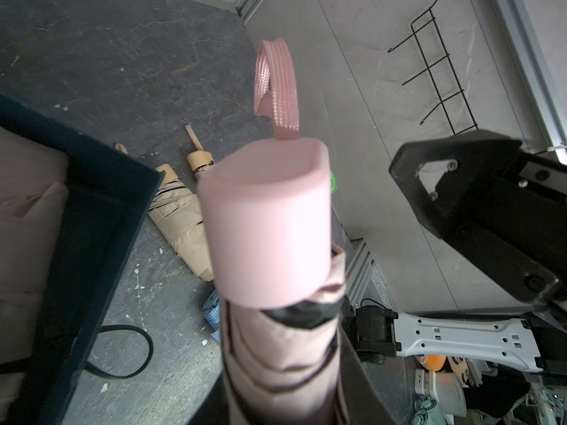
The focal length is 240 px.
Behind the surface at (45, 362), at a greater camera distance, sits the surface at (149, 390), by 6.6 inches.
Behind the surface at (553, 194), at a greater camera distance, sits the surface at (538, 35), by 11.3 inches.
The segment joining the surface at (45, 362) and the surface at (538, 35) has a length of 29.2 inches.
